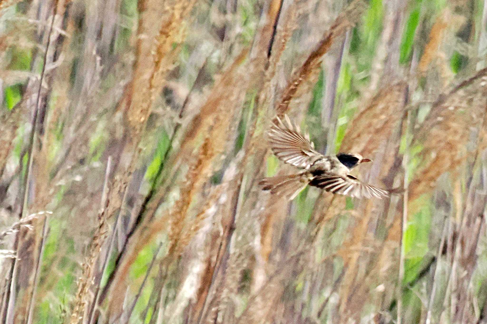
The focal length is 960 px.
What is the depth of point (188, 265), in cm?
134.1
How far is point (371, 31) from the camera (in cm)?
151.3
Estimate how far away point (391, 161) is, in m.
1.35
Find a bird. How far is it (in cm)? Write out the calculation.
Pixel: (313, 165)
Edge pixels: (270, 145), (384, 196)
Size in pixels = √((384 - 270)² + (196 - 145)²) = 125 px
True size ≈ 16.0 cm
Depth = focal length · true size / size in pixels = 960 · 16.0 / 125 = 122.9 cm
